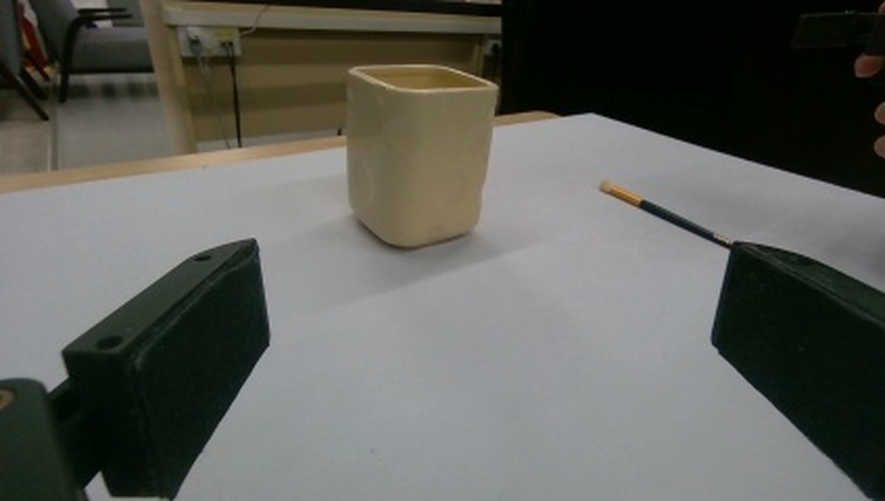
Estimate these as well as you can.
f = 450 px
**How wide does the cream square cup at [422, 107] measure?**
Approximately 0.100 m.

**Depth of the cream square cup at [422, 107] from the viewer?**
Approximately 0.268 m.

